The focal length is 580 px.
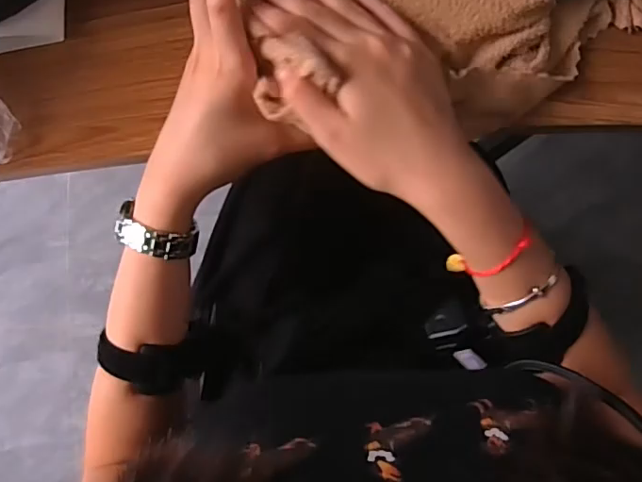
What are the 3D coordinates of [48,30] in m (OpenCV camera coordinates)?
(-0.192, -0.152, 0.362)

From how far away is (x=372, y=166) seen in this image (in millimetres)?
313

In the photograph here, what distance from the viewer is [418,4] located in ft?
1.140

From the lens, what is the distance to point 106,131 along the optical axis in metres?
0.368

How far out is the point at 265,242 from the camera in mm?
596

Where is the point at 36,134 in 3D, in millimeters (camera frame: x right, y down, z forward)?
(-199, -76, 368)

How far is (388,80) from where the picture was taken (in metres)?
0.308

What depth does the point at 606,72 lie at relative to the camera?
1.273ft

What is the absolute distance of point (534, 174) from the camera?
1083 mm

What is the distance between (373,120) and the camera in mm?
305

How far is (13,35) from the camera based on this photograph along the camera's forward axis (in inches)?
13.80
